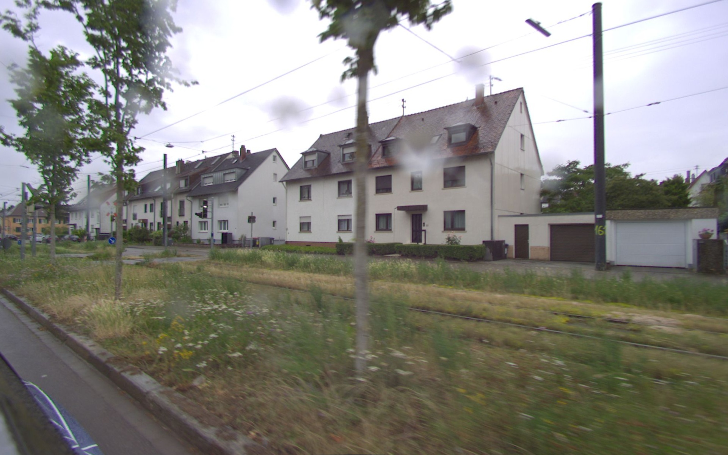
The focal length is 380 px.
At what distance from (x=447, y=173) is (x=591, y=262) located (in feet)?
31.8

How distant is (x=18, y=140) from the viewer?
9389 millimetres

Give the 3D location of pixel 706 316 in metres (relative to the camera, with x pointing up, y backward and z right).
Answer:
(-1.58, -6.76, 6.22)

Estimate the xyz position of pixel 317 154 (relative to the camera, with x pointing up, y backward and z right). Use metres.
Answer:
(6.28, -33.88, -3.61)

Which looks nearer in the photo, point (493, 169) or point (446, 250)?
point (446, 250)

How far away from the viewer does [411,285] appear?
11.0 m

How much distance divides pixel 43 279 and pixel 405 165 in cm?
2111

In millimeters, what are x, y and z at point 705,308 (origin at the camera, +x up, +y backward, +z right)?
(-1571, -7473, 6859)

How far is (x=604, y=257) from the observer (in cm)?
1614

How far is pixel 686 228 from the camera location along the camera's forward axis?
53.7ft

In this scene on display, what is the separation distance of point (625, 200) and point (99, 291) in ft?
84.1

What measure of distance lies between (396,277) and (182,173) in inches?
2129

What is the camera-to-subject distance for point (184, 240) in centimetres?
4701

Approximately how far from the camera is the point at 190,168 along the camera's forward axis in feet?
190

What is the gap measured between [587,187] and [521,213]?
14.2 feet

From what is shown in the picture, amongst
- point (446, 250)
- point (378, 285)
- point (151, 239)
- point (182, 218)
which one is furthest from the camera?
point (151, 239)

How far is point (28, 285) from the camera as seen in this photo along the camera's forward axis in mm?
8982

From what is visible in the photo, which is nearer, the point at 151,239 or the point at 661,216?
the point at 661,216

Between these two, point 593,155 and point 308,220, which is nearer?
point 593,155

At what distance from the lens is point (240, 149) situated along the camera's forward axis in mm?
47317

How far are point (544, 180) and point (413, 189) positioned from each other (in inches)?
446

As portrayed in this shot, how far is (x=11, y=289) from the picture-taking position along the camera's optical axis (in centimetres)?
912

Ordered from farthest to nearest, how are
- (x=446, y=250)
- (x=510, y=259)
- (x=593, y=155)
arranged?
(x=510, y=259) → (x=446, y=250) → (x=593, y=155)
